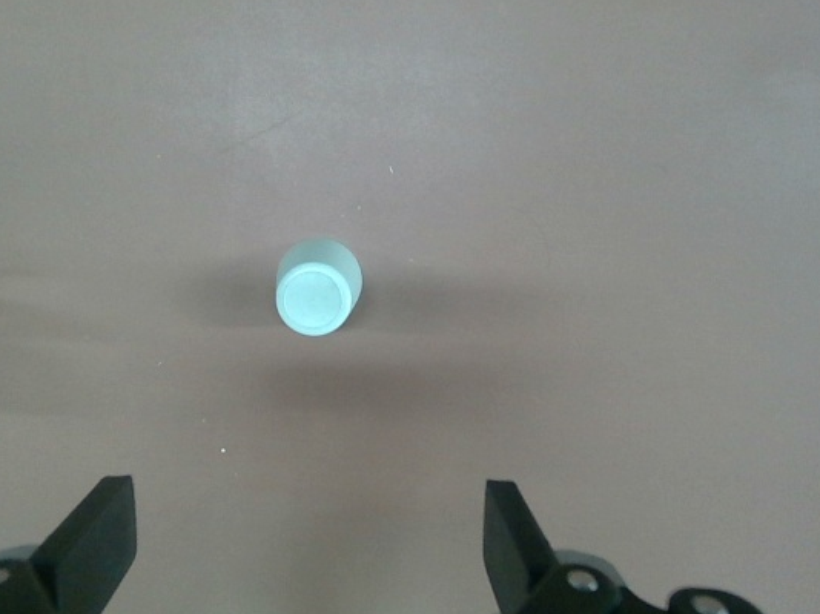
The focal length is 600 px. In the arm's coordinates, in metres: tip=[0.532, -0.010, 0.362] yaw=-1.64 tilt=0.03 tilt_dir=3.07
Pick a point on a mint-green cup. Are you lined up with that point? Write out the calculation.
Mint-green cup: at (318, 292)
Spot straight below the gripper: (337, 305)
Error right in the picture ≈ -0.014 m
Error up in the picture ≈ 0.010 m
Picture right, in the arm's axes = (cos(yaw), sin(yaw)) = (cos(-1.64), sin(-1.64)) = (-0.069, -0.998)
Picture up, in the arm's axes = (-sin(yaw), cos(yaw)) = (0.998, -0.069)
Move = error right * picture right + error up * picture up = -0.014 * (-0.069, -0.998) + 0.010 * (0.998, -0.069) = (0.011, 0.013) m
New position = tip + move = (0.532, -0.010) + (0.011, 0.013) = (0.543, 0.003) m
Length of the move = sqrt(0.011^2 + 0.013^2) = 0.017 m
Lined up (within 0.02 m)? 0.017 < 0.02, so yes
